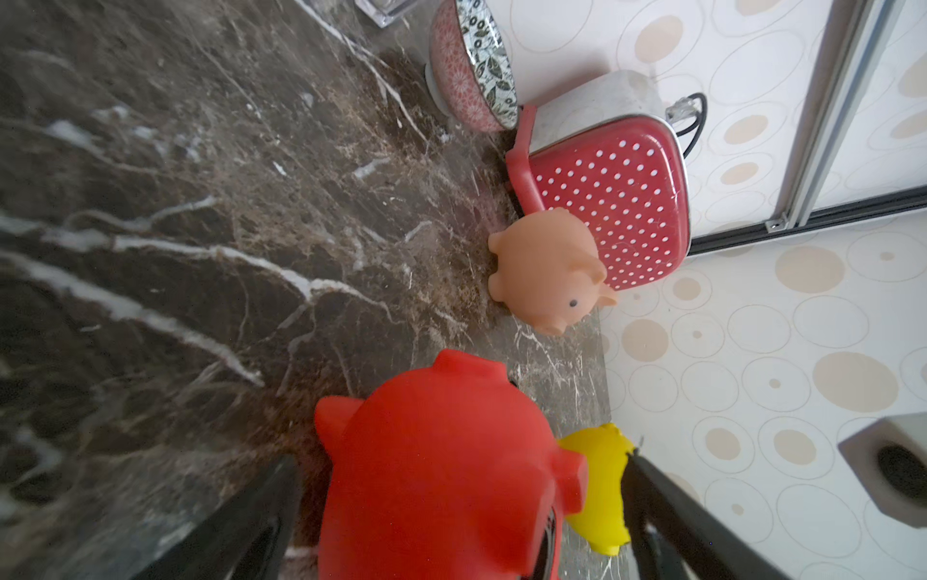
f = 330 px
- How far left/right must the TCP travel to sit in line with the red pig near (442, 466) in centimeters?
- Left by 0.6 cm
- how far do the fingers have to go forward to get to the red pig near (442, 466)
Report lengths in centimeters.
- 0.8 cm
